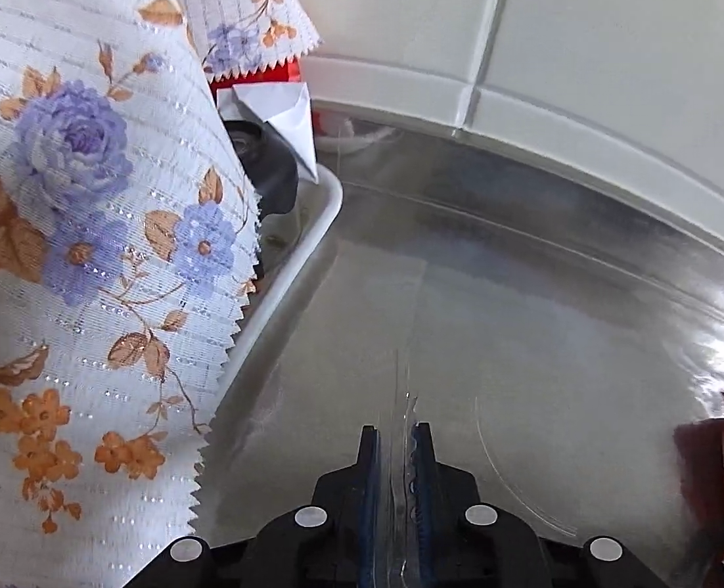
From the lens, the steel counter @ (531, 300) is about 198 mm away.
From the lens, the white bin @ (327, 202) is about 204 mm away.
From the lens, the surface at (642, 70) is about 148 mm away.
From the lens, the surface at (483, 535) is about 64 mm away.
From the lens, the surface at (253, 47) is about 159 mm away.
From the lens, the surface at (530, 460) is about 140 mm away.
